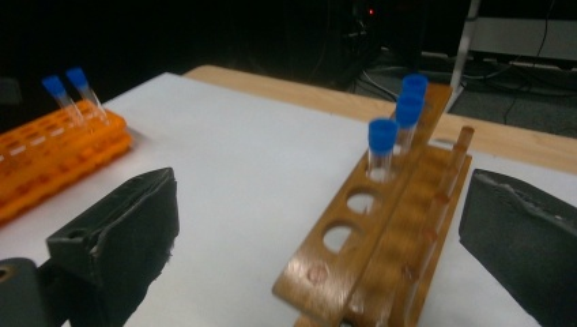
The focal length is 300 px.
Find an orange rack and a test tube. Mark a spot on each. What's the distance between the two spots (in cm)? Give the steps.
Orange rack: pixel (53, 151), depth ≈ 34.6 cm
Test tube: pixel (383, 127), depth ≈ 16.7 cm
Offset in the image plane ≈ 33.0 cm
Depth offset = 34.6 - 16.7 = 17.9 cm
Total distance = sqrt(offset in the image plane^2 + depth offset^2) = sqrt(33.0^2 + 17.9^2) = 37.5 cm
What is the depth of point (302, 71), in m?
1.646
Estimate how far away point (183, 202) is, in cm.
32.0
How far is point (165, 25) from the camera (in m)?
1.281
